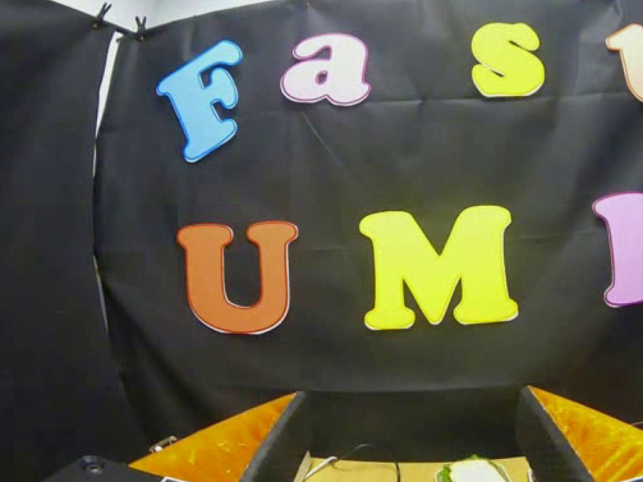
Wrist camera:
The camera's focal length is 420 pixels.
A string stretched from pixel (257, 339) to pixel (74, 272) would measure 504 millimetres.
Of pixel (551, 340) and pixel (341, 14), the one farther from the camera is pixel (341, 14).
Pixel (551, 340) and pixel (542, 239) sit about 256 millimetres from each other.
